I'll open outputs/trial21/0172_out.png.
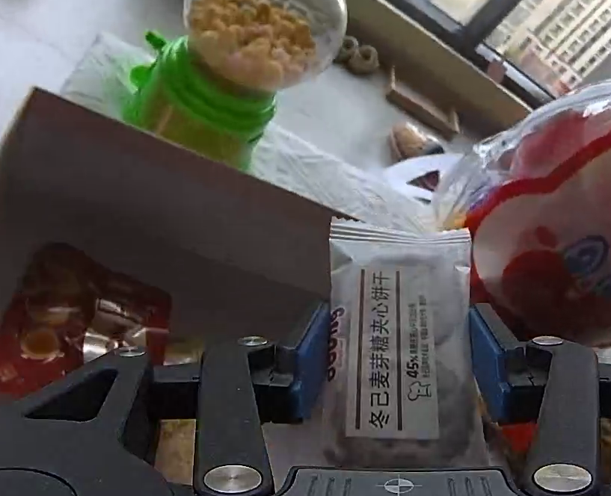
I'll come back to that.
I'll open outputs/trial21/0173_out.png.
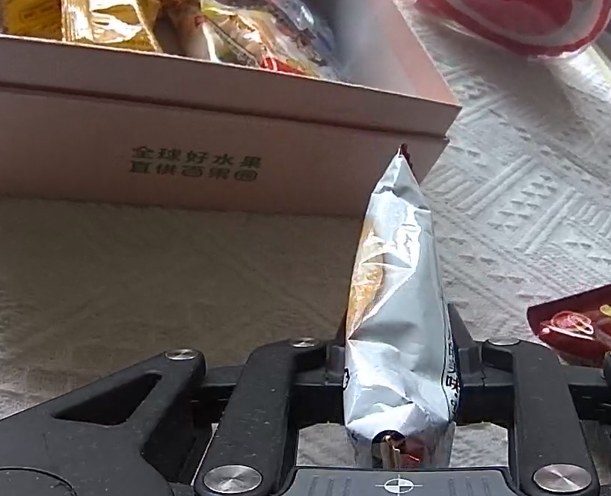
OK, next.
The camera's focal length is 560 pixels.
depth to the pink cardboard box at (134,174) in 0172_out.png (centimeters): 23.6
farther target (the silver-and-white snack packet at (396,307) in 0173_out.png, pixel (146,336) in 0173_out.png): pixel (146,336) in 0173_out.png
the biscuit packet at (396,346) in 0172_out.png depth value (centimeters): 14.3
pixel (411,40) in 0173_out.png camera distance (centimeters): 23.7
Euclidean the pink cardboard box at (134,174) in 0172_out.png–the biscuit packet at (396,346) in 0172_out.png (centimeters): 14.7
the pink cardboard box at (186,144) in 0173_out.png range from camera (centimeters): 18.8
